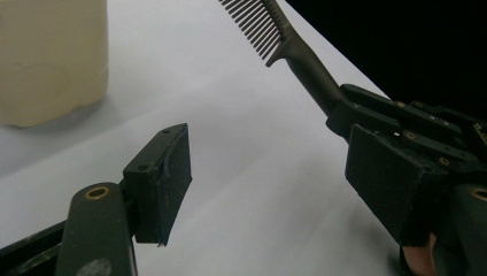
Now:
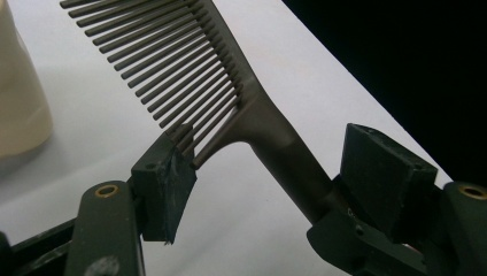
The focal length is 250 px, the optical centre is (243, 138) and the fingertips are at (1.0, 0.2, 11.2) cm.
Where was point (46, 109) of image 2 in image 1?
[106, 72]
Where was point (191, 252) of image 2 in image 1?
[218, 187]
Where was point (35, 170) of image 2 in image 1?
[94, 122]
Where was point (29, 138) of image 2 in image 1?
[93, 94]
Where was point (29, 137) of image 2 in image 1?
[93, 93]
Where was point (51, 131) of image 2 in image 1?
[106, 92]
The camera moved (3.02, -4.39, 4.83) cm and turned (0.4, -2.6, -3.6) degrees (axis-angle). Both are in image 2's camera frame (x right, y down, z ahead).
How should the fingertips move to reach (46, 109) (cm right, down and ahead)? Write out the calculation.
Match in image 1: (106, 72)
Lens distortion: small
Without the rotation = (106, 72) rotated by (-0.4, 2.6, 3.6) degrees = (125, 67)
Parallax in x = 125 - 46 = 79 px
Pixels from centre = 125 - 243 = -118 px
Depth = (focal length * move right - pixels from centre * move ahead) / parallax = (250 * 3.02 - (-118) * 4.83) / 79 = (755 - (-569.94)) / 79 = 1324.94 / 79 = 16.8 cm
Right of the camera = (x - centre x) * depth / focal length = (46 - 243) * 16.8 / 250 = -13.2 cm
Down from the camera = (y - centre y) * depth / focal length = (109 - 138) * 16.8 / 250 = -1.9 cm
Offset = (right, down, depth) - fingertips = (-13.2, -1.9, 16.8) - (1.0, 0.2, 11.2) = (-14.2, -2.1, 5.6) cm
Is that point where the fingertips would close? no
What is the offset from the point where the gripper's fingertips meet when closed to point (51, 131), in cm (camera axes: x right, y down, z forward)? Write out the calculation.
Match in image 1: (106, 92)
Lens distortion: small
Without the rotation = (106, 92) rotated by (-0.4, 2.6, 3.6) degrees = (124, 87)
Parallax in x = 124 - 51 = 73 px
Pixels from centre = 124 - 243 = -119 px
Depth = (focal length * move right - pixels from centre * move ahead) / parallax = (250 * 3.02 - (-119) * 4.83) / 73 = (755 - (-574.77)) / 73 = 1329.77 / 73 = 18.2 cm
Right of the camera ~ -14.2 cm
Down from the camera ~ -0.5 cm
Offset = (right, down, depth) - fingertips = (-14.2, -0.5, 18.2) - (1.0, 0.2, 11.2) = (-15.2, -0.7, 7.0) cm
Is that point where the fingertips would close? no
